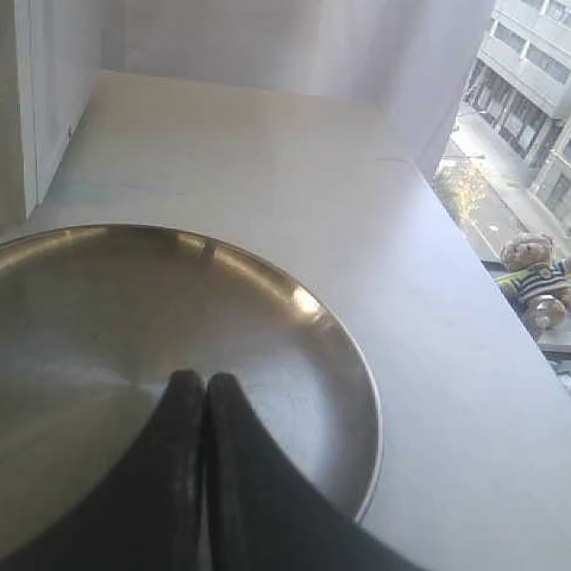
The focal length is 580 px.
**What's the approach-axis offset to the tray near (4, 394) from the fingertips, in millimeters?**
Approx. 165 mm.

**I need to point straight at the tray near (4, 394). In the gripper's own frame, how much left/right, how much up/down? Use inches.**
Left by 4.0 in, down by 4.0 in.

